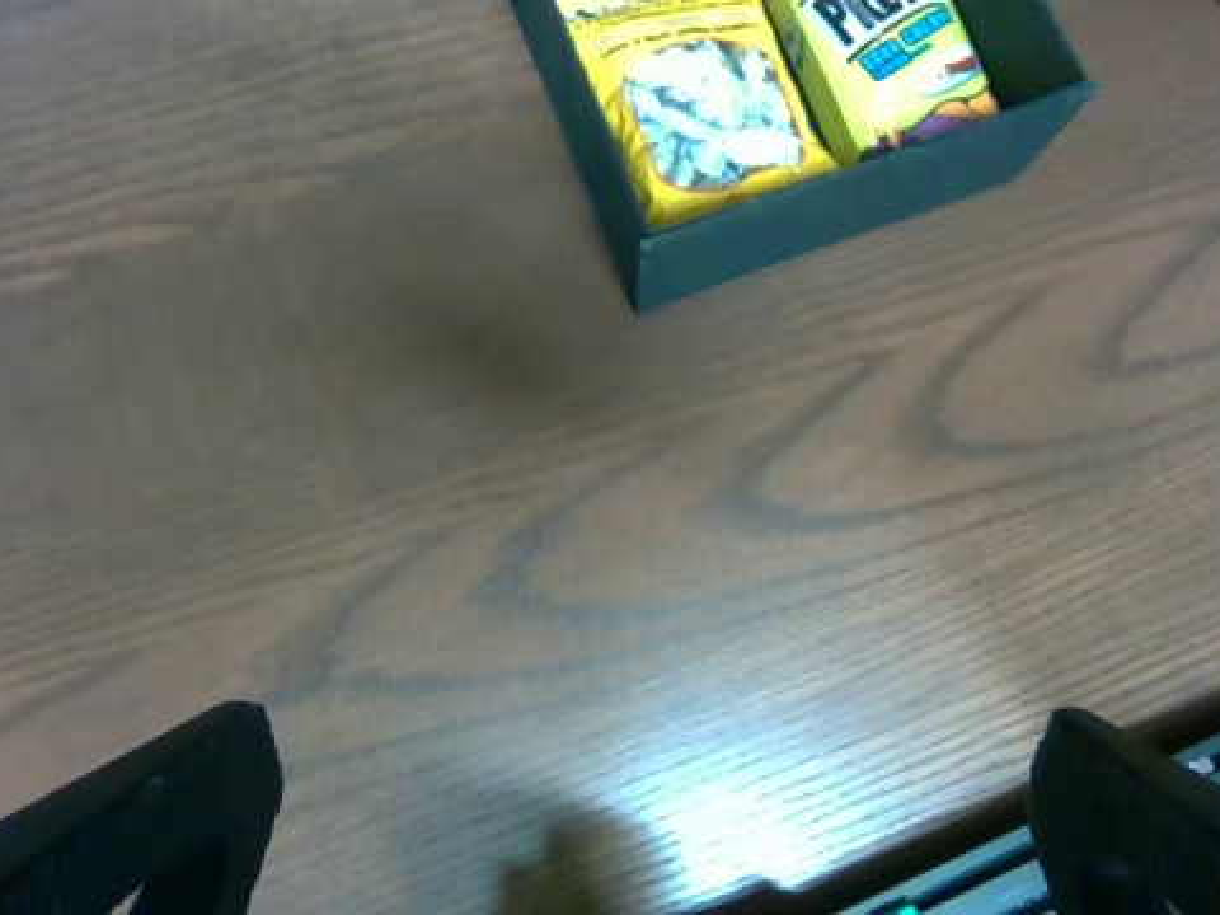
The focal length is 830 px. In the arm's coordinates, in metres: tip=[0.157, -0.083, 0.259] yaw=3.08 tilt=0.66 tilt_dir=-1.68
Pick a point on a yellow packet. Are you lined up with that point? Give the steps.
Yellow packet: pixel (682, 59)
Going straight down, the gripper lands at: (620, 661)
Error right in the image ~ 0.023 m
Error up in the image ~ 0.267 m
Image right, in the arm's axes = (cos(yaw), sin(yaw)) = (cos(3.08), sin(3.08)) = (-0.998, 0.062)
Image up, in the arm's axes = (-sin(yaw), cos(yaw)) = (-0.062, -0.998)
Move = error right * image right + error up * image up = 0.023 * (-0.998, 0.062) + 0.267 * (-0.062, -0.998) = (-0.040, -0.265) m
Target = tip + move = (0.157, -0.083) + (-0.040, -0.265) = (0.117, -0.348) m
Length of the move = sqrt((-0.040)**2 + (-0.265)**2) = 0.268 m
Lined up (within 0.02 m)? 0.268 >= 0.02, so no
